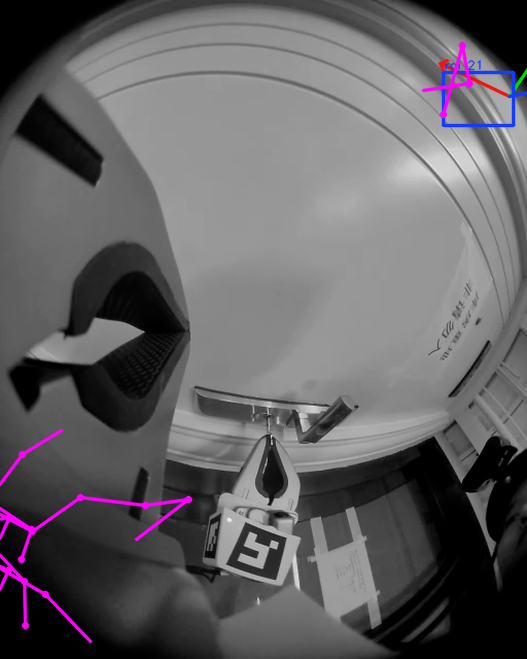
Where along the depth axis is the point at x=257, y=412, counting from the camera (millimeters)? 257 mm
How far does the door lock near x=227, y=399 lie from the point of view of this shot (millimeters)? 242 mm
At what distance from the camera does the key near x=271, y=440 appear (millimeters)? 213 mm
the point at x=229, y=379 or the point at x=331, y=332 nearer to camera the point at x=331, y=332
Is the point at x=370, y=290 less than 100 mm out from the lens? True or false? false
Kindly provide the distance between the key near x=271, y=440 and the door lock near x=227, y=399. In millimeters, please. 97 mm
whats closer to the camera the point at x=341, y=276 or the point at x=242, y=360 the point at x=341, y=276
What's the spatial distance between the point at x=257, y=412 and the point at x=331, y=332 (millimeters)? 186 mm
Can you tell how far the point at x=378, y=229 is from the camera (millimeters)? 137 mm
